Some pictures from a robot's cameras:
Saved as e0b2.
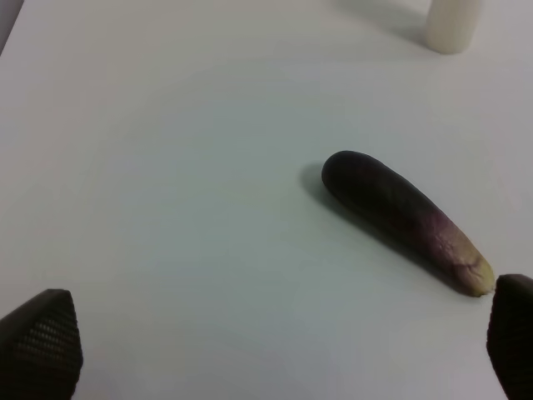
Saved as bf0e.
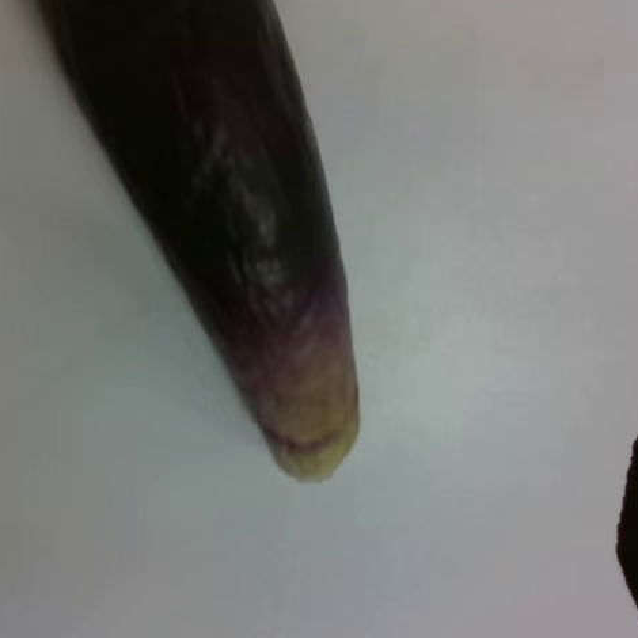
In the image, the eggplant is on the left.
